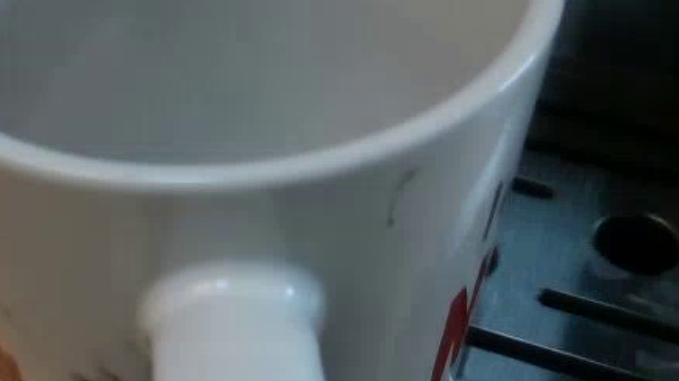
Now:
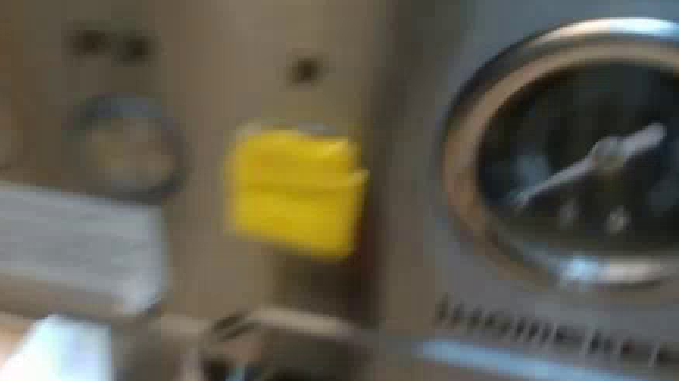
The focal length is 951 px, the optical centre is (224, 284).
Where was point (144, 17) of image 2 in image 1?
out of view
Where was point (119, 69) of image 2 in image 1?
out of view
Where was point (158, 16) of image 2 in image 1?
out of view
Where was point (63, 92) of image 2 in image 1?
out of view
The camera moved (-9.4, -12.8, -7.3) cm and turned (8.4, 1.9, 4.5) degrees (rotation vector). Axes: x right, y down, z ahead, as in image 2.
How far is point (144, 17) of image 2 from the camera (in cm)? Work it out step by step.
Match in image 1: out of view, so can't triangulate
Depth ≈ 13.9 cm
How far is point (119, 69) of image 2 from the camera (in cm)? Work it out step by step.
Match in image 1: out of view, so can't triangulate
Depth ≈ 14.8 cm
